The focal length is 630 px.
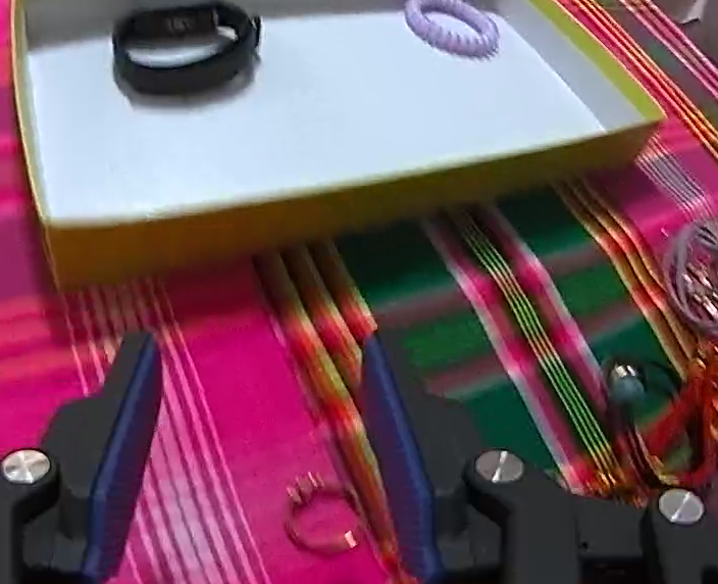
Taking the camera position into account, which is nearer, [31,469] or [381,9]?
[31,469]

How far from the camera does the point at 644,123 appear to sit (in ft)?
0.87

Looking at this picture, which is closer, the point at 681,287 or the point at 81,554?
the point at 81,554

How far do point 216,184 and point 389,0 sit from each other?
0.17m

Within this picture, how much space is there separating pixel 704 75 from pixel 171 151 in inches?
15.08

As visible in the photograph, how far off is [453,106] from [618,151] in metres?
0.08

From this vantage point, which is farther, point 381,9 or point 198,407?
point 381,9

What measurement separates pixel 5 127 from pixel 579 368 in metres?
0.24

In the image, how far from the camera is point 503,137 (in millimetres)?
283

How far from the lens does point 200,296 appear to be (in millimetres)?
196

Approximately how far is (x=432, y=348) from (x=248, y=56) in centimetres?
14.6

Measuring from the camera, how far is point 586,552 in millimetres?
74

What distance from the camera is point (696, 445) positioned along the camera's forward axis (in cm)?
21.3

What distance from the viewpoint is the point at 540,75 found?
324 mm

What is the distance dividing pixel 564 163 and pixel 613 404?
4.11 inches

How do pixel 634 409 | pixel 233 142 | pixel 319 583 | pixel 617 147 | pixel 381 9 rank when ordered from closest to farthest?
1. pixel 319 583
2. pixel 634 409
3. pixel 233 142
4. pixel 617 147
5. pixel 381 9

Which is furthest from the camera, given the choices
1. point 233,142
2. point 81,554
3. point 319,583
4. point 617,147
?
point 617,147

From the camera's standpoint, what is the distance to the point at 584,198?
0.904 feet

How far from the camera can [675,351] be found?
0.784 feet

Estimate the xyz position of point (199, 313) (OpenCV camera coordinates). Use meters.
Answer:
(-0.050, 0.008, 0.194)

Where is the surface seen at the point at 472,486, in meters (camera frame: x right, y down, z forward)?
(0.016, 0.027, 0.083)

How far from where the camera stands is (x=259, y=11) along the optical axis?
28.9cm

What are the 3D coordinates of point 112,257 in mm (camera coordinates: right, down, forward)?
(-73, -9, 178)
